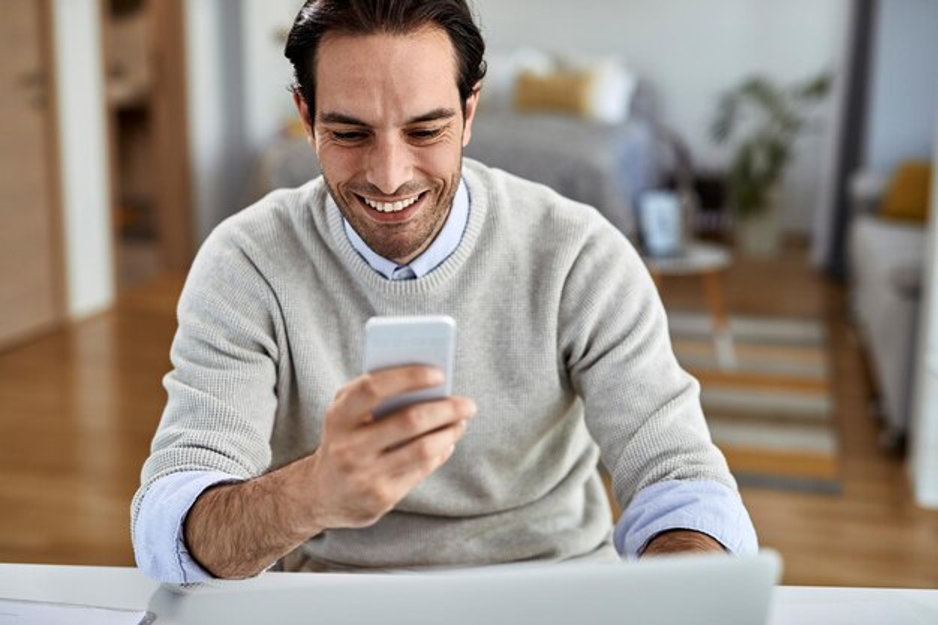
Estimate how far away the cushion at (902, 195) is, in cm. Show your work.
Edges: (910, 159), (911, 222)
Actual size ≈ 24.9 cm
Apparent size = √((911 − 910)² + (222 − 159)²) = 63 px
Focal length ≈ 1160 px
Distance from the camera = focal length × actual size / apparent size = 1160 × 24.9 / 63 = 458.5 cm
